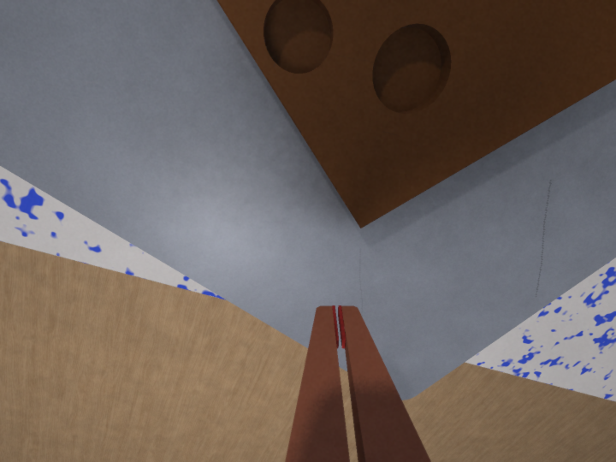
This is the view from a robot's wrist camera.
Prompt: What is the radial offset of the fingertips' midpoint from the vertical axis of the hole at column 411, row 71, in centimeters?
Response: 8.2

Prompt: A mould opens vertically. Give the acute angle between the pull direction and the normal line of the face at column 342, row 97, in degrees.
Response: 0

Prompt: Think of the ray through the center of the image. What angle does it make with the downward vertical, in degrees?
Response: 26

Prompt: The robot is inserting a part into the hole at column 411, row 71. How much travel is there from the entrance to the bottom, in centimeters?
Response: 0.8

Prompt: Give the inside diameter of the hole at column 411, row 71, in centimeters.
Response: 2.8

